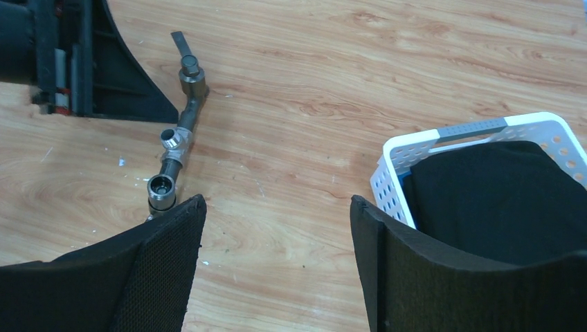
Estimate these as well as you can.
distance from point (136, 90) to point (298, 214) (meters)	0.212
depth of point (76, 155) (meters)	0.367
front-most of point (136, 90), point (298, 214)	point (136, 90)
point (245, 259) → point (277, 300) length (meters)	0.056
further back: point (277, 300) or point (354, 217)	point (277, 300)
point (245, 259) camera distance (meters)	0.330
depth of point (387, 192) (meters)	0.316
